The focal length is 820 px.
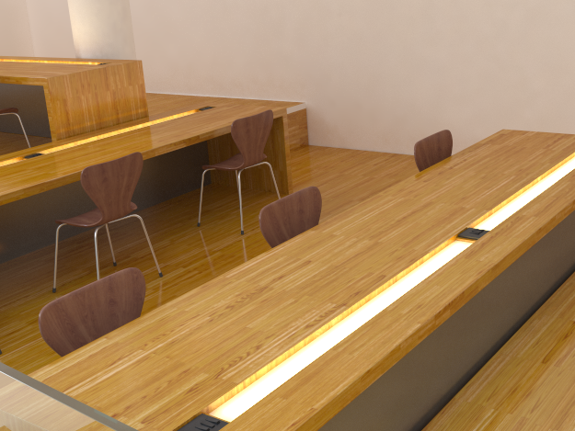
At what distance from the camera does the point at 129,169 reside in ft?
13.5

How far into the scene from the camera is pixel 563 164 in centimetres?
372

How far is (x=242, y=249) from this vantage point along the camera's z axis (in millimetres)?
4684

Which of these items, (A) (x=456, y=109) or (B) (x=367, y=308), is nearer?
(B) (x=367, y=308)

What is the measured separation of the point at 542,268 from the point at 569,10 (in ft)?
9.91

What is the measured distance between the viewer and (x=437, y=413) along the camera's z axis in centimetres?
241

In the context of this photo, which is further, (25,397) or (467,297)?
(467,297)

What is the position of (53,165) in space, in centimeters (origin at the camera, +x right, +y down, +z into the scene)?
(-123, -26, 437)

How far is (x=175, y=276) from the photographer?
4.37 metres

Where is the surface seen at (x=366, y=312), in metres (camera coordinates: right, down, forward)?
(0.23, 0.28, 2.38)

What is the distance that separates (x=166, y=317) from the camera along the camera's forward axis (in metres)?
2.42

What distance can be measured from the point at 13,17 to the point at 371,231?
697cm

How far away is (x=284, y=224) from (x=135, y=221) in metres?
2.39

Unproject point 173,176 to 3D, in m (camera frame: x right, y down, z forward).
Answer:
(-0.80, -0.27, 5.77)

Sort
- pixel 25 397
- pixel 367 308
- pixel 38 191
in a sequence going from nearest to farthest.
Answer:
pixel 25 397, pixel 367 308, pixel 38 191

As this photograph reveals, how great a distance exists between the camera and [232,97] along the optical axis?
746cm

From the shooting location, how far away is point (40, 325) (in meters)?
2.32

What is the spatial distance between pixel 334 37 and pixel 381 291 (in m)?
4.42

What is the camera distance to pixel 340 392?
1.93 m

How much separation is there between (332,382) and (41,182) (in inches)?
99.2

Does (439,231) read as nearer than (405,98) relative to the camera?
Yes

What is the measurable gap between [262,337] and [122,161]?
205 cm

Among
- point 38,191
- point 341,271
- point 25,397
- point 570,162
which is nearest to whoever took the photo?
point 25,397
